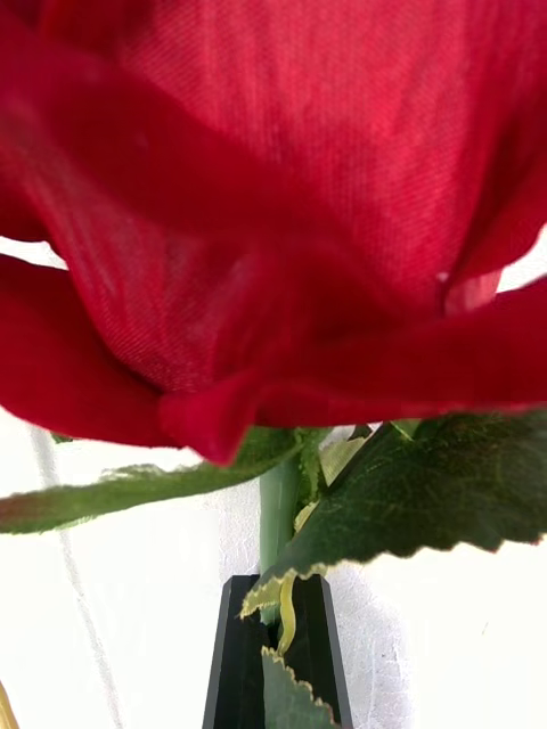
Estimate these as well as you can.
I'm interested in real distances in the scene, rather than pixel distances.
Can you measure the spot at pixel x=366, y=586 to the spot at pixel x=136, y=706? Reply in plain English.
The distance is about 6.6 cm.
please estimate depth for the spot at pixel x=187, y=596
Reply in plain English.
Close to 10.8 cm.
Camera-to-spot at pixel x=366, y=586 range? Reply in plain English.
10.5 cm from the camera.
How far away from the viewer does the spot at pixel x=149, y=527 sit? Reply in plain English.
Approximately 10.7 cm.
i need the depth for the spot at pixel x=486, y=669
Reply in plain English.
10.5 cm from the camera.
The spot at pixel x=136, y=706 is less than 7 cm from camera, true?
no
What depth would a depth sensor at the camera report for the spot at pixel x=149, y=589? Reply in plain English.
It's about 10.8 cm away.
